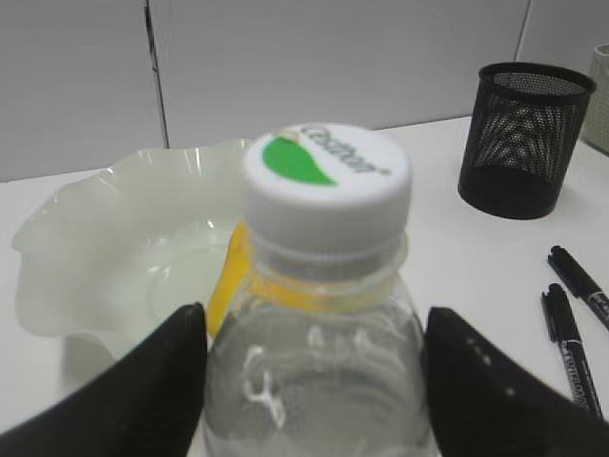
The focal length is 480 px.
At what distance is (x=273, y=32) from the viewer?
17.18 inches

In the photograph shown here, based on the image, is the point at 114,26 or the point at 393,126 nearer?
the point at 114,26

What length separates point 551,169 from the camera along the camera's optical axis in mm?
362

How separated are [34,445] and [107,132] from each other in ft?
1.33

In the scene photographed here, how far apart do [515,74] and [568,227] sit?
13.2 centimetres

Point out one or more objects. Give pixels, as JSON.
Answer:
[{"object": "bottle", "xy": [323, 191]}]

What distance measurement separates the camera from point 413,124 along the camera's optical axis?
0.55 m

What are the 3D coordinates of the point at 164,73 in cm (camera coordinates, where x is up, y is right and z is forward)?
(13.6, -12.3, 42.2)

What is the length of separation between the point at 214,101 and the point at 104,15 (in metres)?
0.12

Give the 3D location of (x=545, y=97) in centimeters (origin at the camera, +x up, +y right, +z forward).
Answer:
(8.9, 16.4, 32.9)

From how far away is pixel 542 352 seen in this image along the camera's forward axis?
27.2 centimetres

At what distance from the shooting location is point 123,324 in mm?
282

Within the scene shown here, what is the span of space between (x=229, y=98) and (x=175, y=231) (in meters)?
0.17

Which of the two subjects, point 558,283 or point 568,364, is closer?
point 568,364

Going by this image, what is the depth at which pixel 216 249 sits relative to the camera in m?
0.35

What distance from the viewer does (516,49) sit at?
1.790 feet

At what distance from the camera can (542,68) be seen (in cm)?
39.3

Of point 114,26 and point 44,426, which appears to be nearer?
point 44,426
